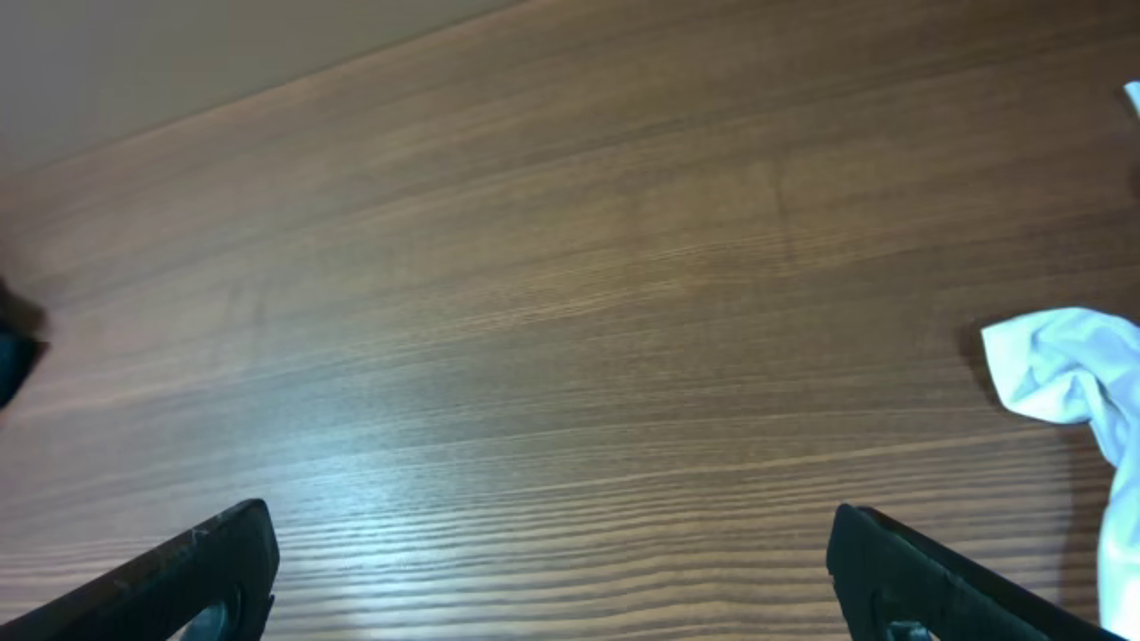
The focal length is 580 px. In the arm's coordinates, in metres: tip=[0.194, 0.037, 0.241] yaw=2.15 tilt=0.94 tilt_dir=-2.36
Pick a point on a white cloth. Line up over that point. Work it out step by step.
White cloth: at (1062, 353)
Going straight down, the gripper lands at: (694, 594)
Offset right in the image ≈ 0.203 m
Offset up in the image ≈ 0.112 m
Image right, in the arm's axes = (cos(yaw), sin(yaw)) = (cos(2.15), sin(2.15)) = (-0.547, 0.837)
Image up, in the arm's axes = (-sin(yaw), cos(yaw)) = (-0.837, -0.547)
Move = offset right × image right + offset up × image up = 0.203 × (-0.547, 0.837) + 0.112 × (-0.837, -0.547) = (-0.205, 0.109) m
New position = tip + move = (0.194, 0.037) + (-0.205, 0.109) = (-0.011, 0.146) m
Distance to move = √((-0.205)² + 0.109²) = 0.232 m
Lined up before moving (within 0.02 m)? 0.232 ≥ 0.02, so no
